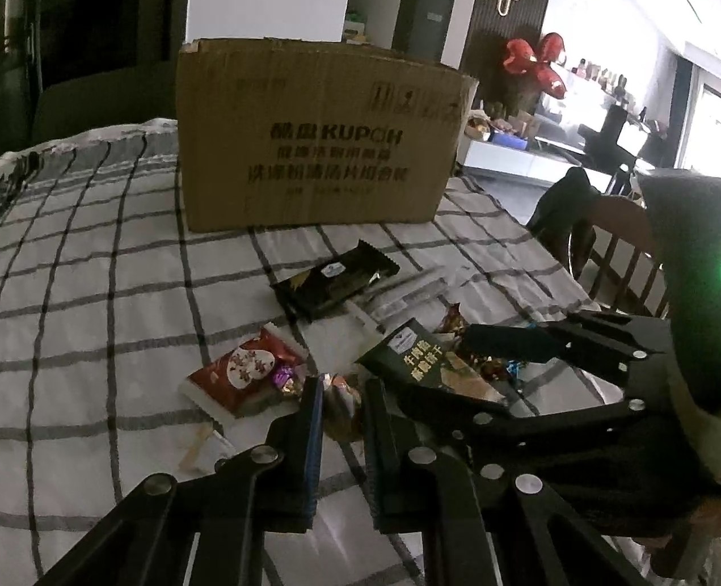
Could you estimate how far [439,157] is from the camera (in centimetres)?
28.1

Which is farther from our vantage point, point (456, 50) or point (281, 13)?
point (456, 50)

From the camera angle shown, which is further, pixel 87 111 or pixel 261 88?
pixel 87 111

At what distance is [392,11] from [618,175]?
2.77m

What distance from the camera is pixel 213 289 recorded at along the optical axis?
22.3 centimetres

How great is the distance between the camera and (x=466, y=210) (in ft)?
1.25

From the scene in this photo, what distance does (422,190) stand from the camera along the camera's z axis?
0.996 feet

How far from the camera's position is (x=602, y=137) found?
104.71 inches

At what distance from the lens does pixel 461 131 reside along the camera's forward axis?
27.0 cm

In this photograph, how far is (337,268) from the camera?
247 mm

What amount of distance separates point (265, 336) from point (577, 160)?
10.916 ft

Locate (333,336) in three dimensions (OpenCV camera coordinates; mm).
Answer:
(-16, 27, 213)

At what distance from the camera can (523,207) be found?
2.36 meters

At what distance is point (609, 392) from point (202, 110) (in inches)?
14.25

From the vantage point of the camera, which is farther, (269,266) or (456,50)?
(456,50)

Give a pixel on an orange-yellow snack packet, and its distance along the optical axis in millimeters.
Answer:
(340, 402), 124 millimeters

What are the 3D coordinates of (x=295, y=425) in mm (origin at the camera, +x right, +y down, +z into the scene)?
(-18, 36, 90)

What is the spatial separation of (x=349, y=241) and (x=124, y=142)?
1.363ft
